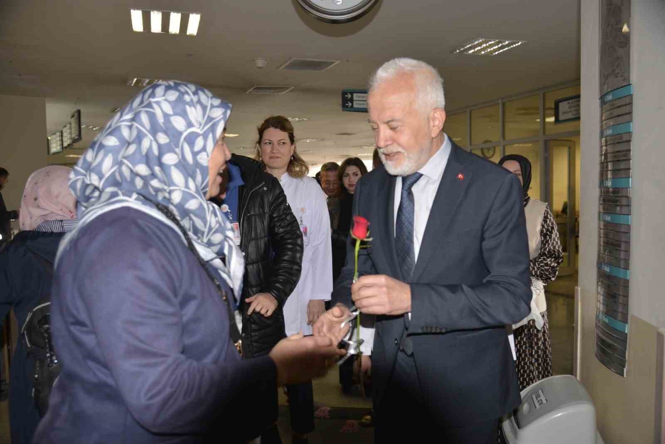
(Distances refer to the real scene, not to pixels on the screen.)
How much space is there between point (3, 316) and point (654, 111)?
2.93 meters

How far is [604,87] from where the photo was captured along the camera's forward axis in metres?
2.44

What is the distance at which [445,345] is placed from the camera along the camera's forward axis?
1.70 meters

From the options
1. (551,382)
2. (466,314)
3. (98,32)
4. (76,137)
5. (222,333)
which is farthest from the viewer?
(76,137)

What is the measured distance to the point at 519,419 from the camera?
8.04ft

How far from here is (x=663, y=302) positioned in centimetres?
207

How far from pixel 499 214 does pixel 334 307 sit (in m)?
0.63

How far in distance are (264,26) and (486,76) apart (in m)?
4.71

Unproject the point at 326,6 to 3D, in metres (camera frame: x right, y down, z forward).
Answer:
(-0.04, -1.56, 3.77)

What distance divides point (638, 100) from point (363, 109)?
24.6 ft

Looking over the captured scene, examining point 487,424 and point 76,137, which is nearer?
point 487,424

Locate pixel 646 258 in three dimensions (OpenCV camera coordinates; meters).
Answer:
(1.29, 0.15, 2.13)

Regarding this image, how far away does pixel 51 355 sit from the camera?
206 cm

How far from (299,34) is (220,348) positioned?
602 cm

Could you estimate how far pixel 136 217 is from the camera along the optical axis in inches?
45.1

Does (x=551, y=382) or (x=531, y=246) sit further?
(x=531, y=246)

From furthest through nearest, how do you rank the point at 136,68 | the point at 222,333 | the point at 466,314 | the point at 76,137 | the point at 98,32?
the point at 76,137 > the point at 136,68 > the point at 98,32 > the point at 466,314 > the point at 222,333

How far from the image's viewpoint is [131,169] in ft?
3.99

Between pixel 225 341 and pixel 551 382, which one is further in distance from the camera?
pixel 551 382

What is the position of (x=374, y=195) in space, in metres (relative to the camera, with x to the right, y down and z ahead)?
(0.16, -0.10, 2.01)

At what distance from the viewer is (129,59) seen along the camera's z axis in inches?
306

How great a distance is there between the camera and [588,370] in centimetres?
274

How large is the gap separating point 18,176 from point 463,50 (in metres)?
9.09
